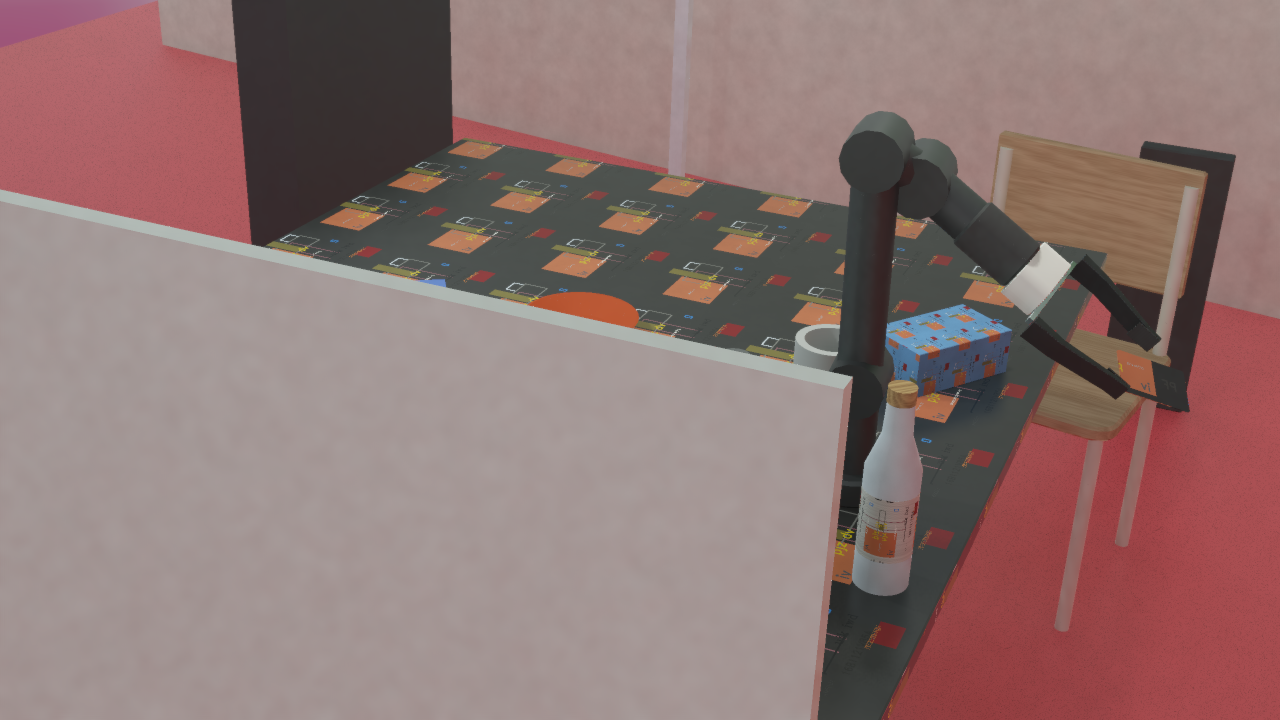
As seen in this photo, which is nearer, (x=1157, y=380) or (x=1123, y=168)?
(x=1157, y=380)

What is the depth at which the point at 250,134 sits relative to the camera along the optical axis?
330.7cm

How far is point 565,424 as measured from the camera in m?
1.106

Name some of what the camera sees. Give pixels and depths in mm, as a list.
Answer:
- bottle (889, 499): 1586 mm
- box (947, 348): 2042 mm

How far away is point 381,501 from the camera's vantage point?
120.9 cm

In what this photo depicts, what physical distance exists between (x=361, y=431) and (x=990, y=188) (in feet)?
12.954

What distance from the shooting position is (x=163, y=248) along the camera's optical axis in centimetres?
119.9

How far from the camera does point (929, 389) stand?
2.054 metres

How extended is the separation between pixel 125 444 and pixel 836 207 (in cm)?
161.0

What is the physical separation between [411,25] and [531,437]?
2.638 metres

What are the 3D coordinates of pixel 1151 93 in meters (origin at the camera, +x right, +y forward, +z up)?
(1.470, 4.489, 0.766)

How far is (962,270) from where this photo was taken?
244.6 cm

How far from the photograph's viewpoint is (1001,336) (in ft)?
6.860

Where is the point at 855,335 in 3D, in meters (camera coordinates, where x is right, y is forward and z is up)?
(0.237, 1.717, 0.027)

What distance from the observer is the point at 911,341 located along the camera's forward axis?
2.054 m

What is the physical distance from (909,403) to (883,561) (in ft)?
0.584

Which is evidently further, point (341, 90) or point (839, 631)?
point (341, 90)

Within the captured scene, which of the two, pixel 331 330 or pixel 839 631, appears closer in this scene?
pixel 331 330
